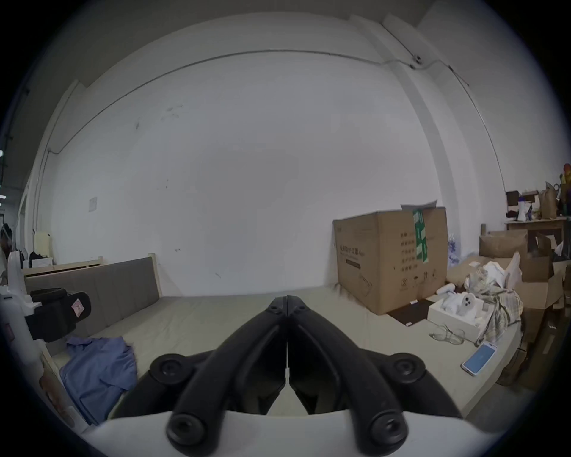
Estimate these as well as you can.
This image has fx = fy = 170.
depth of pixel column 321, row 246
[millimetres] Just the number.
1275
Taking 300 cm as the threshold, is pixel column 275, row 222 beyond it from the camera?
no
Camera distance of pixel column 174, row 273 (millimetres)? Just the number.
1182
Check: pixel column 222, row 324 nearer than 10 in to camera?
no
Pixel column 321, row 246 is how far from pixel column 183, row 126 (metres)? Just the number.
1.682
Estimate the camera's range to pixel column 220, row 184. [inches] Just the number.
48.7
